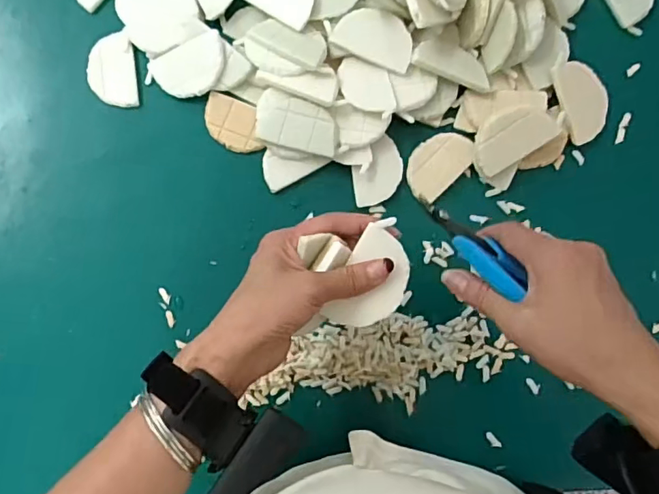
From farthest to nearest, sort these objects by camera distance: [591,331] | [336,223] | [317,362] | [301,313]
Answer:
1. [317,362]
2. [336,223]
3. [301,313]
4. [591,331]

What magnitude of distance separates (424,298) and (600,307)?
0.582 feet

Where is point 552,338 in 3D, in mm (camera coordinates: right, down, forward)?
(119, 49, 297)

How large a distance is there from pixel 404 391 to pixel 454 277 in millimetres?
150

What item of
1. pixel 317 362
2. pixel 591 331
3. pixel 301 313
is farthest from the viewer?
pixel 317 362

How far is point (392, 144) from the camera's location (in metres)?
0.47

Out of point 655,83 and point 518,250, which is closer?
point 518,250

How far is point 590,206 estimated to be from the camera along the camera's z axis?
48.6 cm

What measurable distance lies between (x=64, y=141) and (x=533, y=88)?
41.3 cm

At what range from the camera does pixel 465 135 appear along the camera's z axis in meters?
0.47

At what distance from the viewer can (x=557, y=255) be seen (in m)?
0.32

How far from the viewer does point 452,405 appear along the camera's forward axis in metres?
0.46

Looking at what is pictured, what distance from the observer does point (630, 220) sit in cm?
48.6

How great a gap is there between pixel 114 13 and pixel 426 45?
0.28 metres

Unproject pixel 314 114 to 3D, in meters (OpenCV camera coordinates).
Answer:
(-0.013, -0.111, 0.445)

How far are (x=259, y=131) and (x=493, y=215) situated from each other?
0.708 feet

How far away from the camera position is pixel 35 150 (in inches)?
17.80

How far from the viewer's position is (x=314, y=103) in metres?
0.44

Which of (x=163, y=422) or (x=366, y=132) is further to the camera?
(x=366, y=132)

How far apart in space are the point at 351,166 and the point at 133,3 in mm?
248

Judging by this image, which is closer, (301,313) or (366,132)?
(301,313)

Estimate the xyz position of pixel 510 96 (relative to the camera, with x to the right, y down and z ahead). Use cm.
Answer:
(15.3, -12.9, 46.8)

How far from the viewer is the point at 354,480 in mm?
298
